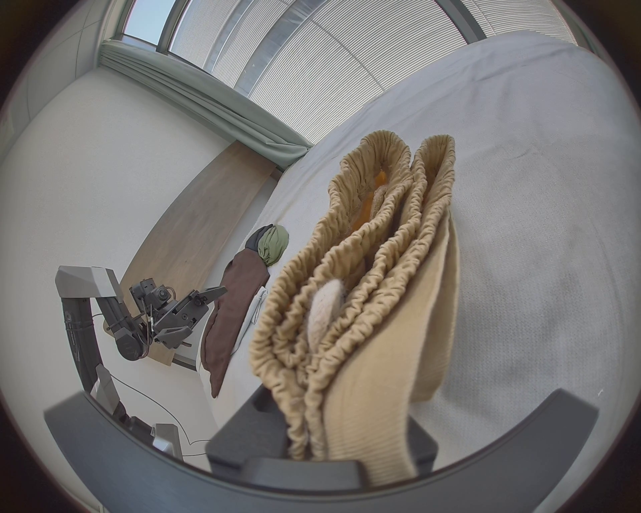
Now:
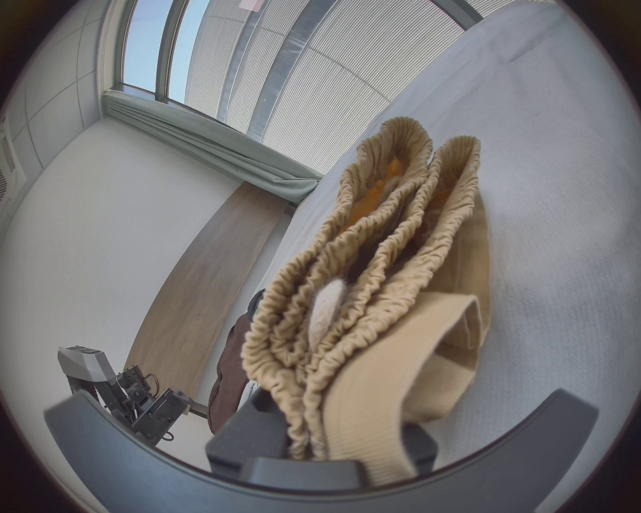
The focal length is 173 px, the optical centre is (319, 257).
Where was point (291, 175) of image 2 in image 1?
[282, 139]
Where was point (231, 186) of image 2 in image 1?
[221, 144]
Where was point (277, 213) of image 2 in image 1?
[264, 174]
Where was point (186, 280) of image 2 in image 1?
[174, 228]
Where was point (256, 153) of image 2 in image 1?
[252, 115]
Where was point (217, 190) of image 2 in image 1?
[207, 146]
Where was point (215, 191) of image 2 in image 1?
[205, 146]
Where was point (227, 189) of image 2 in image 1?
[217, 146]
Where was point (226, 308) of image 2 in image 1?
[213, 256]
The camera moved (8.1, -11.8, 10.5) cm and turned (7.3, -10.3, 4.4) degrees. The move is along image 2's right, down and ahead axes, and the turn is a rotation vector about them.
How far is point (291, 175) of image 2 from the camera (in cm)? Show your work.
In image 1: (282, 139)
Lens distortion: too large to triangulate
Depth by eye ≈ 110.5 cm
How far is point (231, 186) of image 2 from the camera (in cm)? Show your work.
In image 1: (221, 144)
Lens distortion: too large to triangulate
Depth by eye ≈ 118.4 cm
